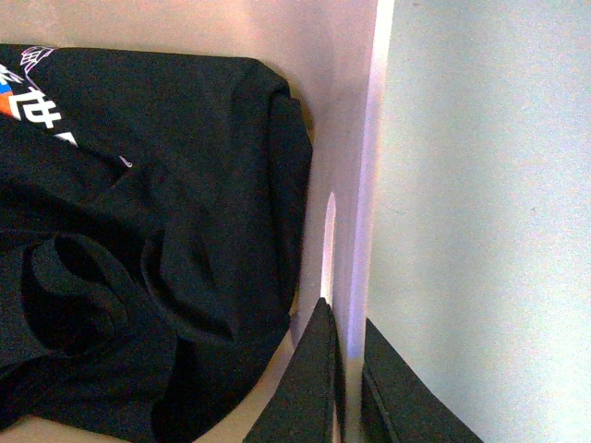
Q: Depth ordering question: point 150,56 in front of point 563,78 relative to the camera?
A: yes
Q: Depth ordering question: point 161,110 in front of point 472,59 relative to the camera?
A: yes
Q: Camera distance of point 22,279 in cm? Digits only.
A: 22.0
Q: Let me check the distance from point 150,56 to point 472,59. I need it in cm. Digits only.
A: 28.3
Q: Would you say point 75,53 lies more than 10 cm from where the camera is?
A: yes
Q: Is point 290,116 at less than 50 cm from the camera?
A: yes
